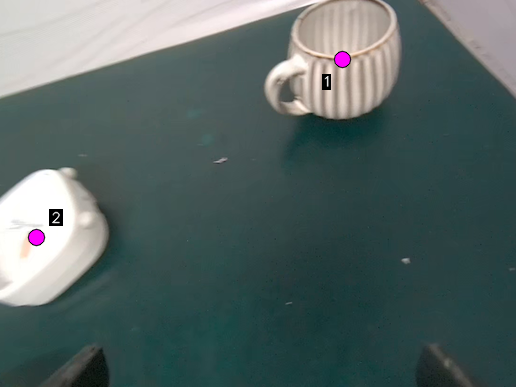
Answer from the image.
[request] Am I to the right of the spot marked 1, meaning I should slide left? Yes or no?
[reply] no
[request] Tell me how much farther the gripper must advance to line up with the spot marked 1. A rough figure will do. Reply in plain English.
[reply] To be level with the spot marked 1, the gripper must still advance 0.23 m.
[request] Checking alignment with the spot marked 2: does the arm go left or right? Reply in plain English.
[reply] The spot marked 2 lies to the gripper's left.
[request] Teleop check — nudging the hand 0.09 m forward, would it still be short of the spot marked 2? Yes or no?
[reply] yes
